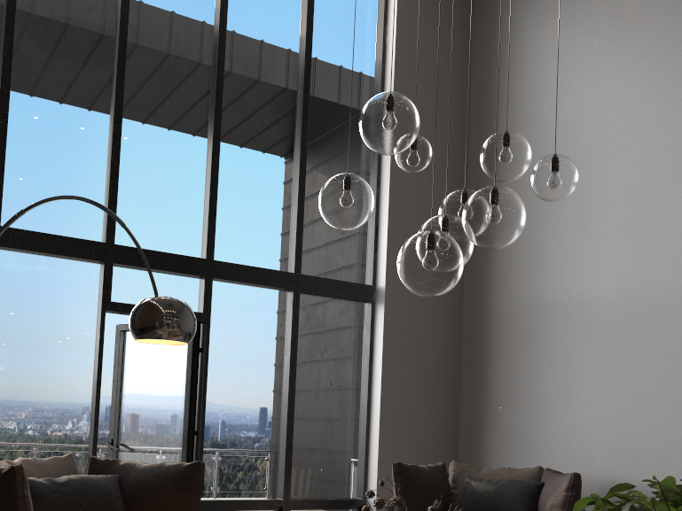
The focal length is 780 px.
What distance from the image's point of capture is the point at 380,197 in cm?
774

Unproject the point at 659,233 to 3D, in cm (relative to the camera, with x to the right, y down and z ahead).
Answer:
(242, -16, 608)

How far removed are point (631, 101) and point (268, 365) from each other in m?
3.72

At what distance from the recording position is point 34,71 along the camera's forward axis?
20.7ft

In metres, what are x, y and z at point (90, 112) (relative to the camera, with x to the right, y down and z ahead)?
(-2.03, -1.13, 6.48)

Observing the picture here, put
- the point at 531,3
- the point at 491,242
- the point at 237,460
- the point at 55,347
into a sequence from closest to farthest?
1. the point at 491,242
2. the point at 55,347
3. the point at 237,460
4. the point at 531,3

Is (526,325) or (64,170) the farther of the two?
(526,325)

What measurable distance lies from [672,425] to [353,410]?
9.42 ft

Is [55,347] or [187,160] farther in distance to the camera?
[187,160]

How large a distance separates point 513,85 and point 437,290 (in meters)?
5.51

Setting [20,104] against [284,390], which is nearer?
[20,104]

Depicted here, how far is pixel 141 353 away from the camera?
6.79 metres

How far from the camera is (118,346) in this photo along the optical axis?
686 cm

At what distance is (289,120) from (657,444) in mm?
4266

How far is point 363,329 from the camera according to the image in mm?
7528

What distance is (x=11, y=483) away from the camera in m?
3.32

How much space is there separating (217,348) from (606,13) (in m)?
4.33

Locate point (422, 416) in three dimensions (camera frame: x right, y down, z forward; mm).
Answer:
(794, 1555, 7406)

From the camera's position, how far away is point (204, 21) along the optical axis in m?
7.19

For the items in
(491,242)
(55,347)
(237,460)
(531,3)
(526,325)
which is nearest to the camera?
(491,242)

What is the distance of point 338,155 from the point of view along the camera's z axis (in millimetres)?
7709

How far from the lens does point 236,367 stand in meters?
6.76

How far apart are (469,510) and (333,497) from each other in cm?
160
